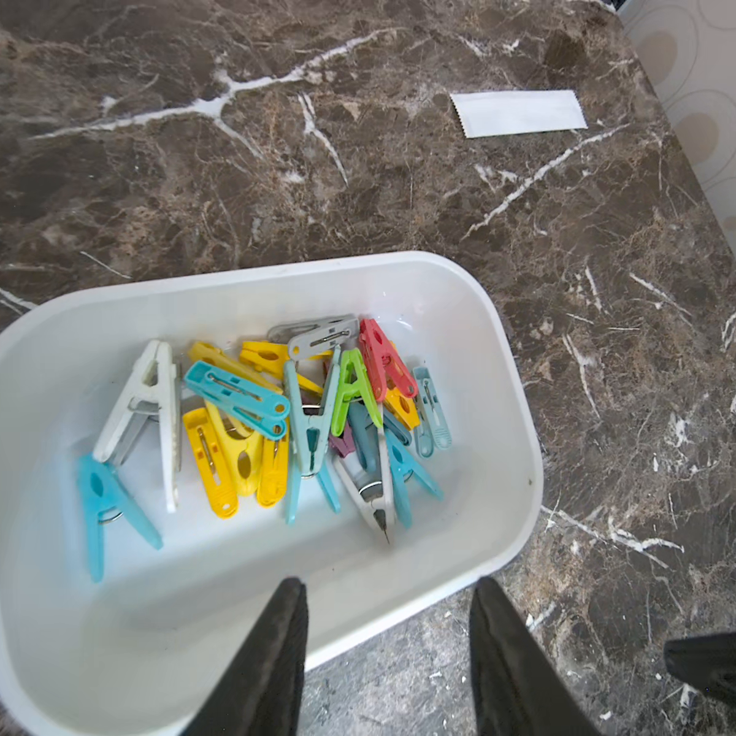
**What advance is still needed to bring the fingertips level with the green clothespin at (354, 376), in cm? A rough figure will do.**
~16 cm

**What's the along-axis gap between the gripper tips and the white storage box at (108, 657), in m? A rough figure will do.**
~0.04 m

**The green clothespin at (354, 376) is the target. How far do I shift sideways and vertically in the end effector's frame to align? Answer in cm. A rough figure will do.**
2 cm to the left and 3 cm down

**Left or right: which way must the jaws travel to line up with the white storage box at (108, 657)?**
left

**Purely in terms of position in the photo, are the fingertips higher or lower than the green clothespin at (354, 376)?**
lower

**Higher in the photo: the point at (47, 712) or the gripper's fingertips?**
the gripper's fingertips

